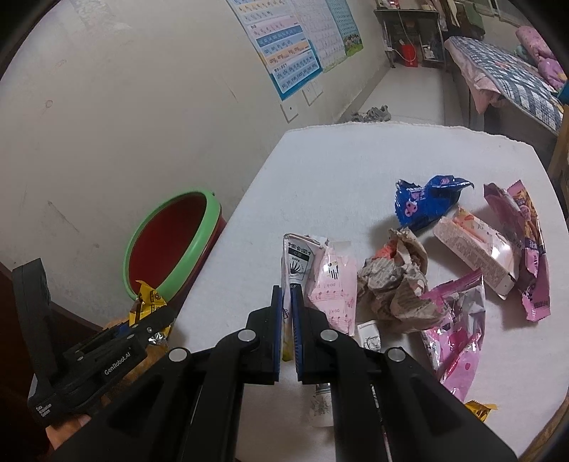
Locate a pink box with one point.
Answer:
(476,249)

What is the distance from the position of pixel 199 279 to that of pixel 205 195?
15.3 centimetres

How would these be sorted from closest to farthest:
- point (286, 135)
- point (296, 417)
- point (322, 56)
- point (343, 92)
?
point (296, 417), point (286, 135), point (322, 56), point (343, 92)

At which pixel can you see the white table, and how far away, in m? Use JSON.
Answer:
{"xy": [338, 164], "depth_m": 0.312}

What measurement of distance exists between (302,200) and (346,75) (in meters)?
1.249

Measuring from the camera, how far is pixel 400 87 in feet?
4.083

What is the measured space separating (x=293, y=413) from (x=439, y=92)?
1.943m

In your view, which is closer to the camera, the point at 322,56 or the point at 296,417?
the point at 296,417

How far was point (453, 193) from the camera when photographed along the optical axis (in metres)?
0.185

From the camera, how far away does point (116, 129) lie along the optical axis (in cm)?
34.6

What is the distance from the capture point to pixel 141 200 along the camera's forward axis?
46.7cm

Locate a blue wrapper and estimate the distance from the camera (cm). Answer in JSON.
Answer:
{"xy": [426, 199], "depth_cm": 18.1}

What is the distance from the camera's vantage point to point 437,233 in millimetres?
173

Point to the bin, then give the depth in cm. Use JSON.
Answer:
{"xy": [198, 245], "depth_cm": 28.2}

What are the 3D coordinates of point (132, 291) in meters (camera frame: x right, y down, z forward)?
(-0.278, 0.092, 0.310)

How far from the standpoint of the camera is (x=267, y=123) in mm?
717

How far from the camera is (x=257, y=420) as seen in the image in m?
0.160

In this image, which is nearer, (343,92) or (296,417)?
(296,417)

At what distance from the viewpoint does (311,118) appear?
0.896m

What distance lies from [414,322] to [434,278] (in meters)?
0.074

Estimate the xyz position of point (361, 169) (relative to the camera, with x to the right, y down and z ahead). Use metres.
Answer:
(0.107, -0.100, 0.288)
